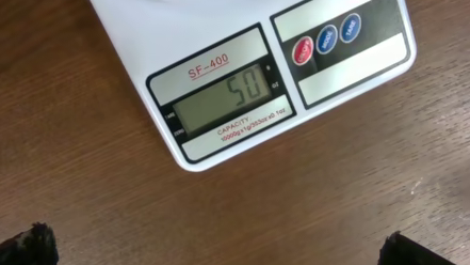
How far left or right, up or down, and forward or back must the fingertips move to reach the grey display? Report lengths in cm. Roughly is fine. Count right and down and forward as positive.
1, -1, 11

What's the image-vertical offset of the white scale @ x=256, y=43 from the gripper's line in the wrist camera? Report lengths in cm. Roughly is fine. Use signs: + is down.
-3

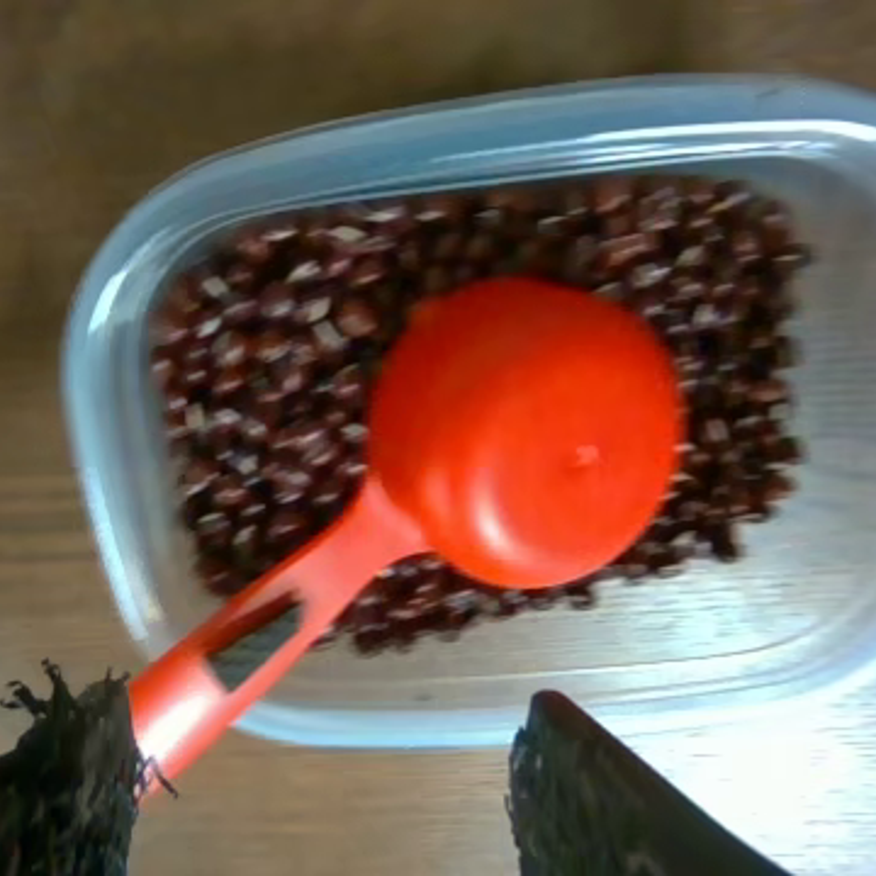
How far left or right, up or down, and forward or back must the fingertips move to reach the orange scoop? Report lengths in cm. Roughly is fine. Count right and down and forward as positive.
3, -2, 5

